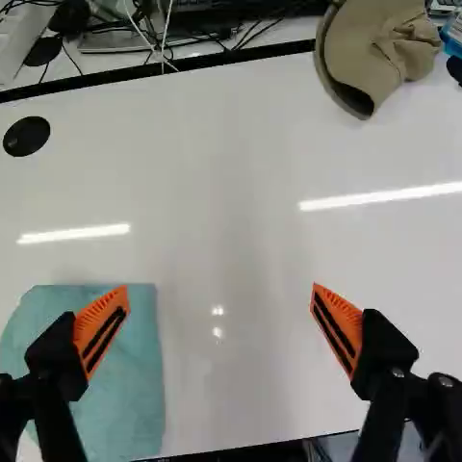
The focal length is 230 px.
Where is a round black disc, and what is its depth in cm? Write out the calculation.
Position in the image: (26, 138)
Opposite edges: (3, 148), (50, 124)
Size in pixels = √((50 - 3)² + (148 - 124)²) = 53 px
Physical size ≈ 9.3 cm
Depth = focal length × physical size / size in pixels = 230 × 9.3 / 53 = 40.4 cm
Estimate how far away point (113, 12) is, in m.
0.470
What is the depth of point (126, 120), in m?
0.411
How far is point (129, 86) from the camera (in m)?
0.435
